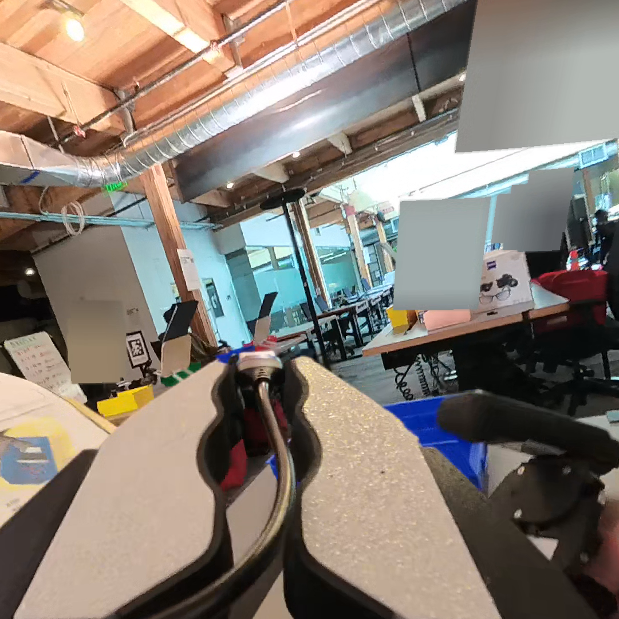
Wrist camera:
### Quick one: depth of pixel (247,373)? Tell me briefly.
The depth of pixel (247,373) is 5.2 in.

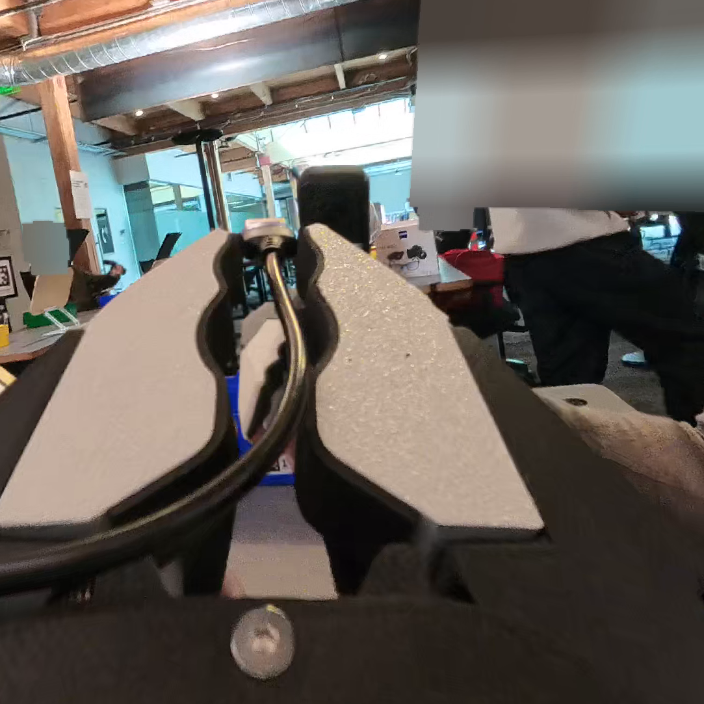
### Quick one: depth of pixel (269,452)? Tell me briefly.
The depth of pixel (269,452) is 3.1 in.

